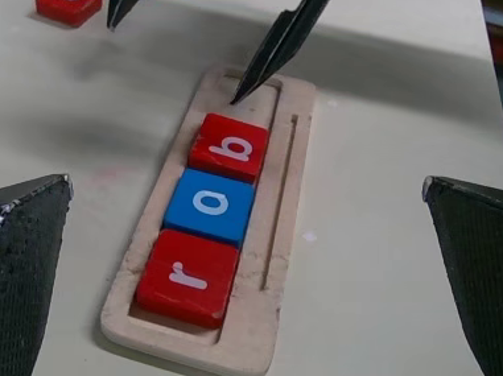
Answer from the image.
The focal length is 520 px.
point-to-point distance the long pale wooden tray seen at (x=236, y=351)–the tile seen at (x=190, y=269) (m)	0.03
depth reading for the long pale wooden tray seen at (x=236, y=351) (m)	0.17
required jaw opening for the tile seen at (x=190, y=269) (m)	0.03
